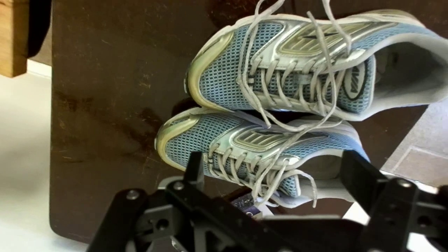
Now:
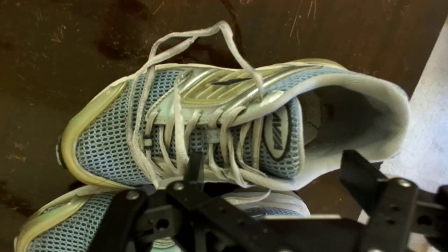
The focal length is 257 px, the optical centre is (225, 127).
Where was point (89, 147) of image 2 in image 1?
[209, 81]
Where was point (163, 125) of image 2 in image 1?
[265, 69]
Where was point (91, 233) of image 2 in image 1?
[206, 139]
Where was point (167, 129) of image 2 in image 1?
[269, 72]
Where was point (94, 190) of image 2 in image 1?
[202, 111]
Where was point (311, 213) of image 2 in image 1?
[360, 140]
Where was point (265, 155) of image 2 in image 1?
[342, 95]
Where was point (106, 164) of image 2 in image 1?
[218, 94]
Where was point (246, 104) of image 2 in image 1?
[334, 58]
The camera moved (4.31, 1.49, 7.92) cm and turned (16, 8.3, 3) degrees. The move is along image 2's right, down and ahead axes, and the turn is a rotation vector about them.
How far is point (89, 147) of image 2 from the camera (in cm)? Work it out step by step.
Match in image 1: (209, 81)
Lens distortion: small
With the camera's turn undone = (209, 81) rotated by (-16, -8.3, -3) degrees = (171, 155)
Disparity in x = 171 - 89 = 82 px
Pixels from centre = 171 - 225 = -54 px
Depth = (focal length · move right - pixels from centre · move ahead) / disparity = (257 · 4.31 - (-54) · 7.92) / 82 = (1107.67 - (-427.68)) / 82 = 1535.35 / 82 = 18.7 cm
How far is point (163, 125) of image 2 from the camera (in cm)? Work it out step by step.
Match in image 1: (265, 69)
Lens distortion: small
With the camera's turn undone = (265, 69) rotated by (-16, -8.3, -3) degrees = (226, 141)
Disparity in x = 226 - 163 = 63 px
Pixels from centre = 226 - 225 = 1 px
Depth = (focal length · move right - pixels from centre · move ahead) / disparity = (257 · 4.31 - 1 · 7.92) / 63 = (1107.67 - 7.92) / 63 = 1099.75 / 63 = 17.5 cm
